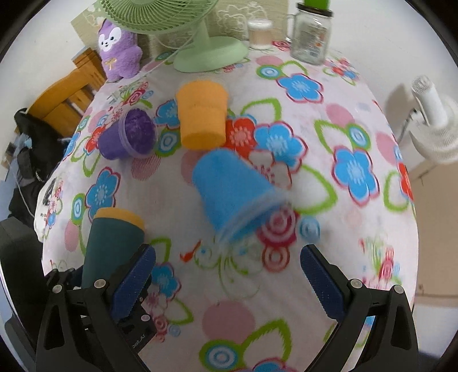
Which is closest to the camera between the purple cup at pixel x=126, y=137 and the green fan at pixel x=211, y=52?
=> purple cup
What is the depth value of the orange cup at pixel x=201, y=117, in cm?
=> 17.9
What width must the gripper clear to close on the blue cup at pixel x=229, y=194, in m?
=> 0.059
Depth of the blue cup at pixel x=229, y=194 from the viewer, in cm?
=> 13.2
